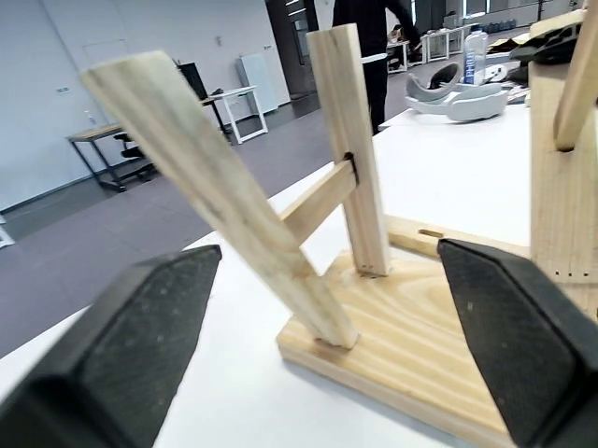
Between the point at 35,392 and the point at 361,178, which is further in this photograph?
the point at 361,178

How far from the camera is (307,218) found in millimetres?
165

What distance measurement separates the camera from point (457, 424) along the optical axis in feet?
0.533

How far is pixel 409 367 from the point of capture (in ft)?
0.623

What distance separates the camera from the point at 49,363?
0.044 meters

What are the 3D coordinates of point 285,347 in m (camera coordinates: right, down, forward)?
(-0.018, 0.090, 0.231)

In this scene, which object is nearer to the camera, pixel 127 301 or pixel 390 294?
pixel 127 301

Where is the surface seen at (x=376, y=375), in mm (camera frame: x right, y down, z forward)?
(46, 92, 190)

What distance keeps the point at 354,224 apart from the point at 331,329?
9.8 centimetres

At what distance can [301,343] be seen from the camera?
22.3 centimetres

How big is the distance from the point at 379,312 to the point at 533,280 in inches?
7.23

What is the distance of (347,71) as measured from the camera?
180 mm

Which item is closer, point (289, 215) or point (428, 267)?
point (289, 215)

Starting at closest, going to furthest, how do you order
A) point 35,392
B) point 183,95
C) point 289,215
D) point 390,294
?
point 35,392
point 183,95
point 289,215
point 390,294

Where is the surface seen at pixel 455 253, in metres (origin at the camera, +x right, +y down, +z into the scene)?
(0.045, 0.005, 0.086)

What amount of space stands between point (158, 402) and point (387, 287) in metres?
0.224

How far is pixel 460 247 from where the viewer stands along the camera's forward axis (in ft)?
0.276

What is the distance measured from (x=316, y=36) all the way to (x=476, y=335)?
18.2 centimetres

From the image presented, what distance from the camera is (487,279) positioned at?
70mm

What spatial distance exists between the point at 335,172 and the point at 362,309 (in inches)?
4.69

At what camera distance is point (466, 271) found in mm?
80

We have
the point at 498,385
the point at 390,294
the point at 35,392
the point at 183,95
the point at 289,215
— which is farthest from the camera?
the point at 390,294

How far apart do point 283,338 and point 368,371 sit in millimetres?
73
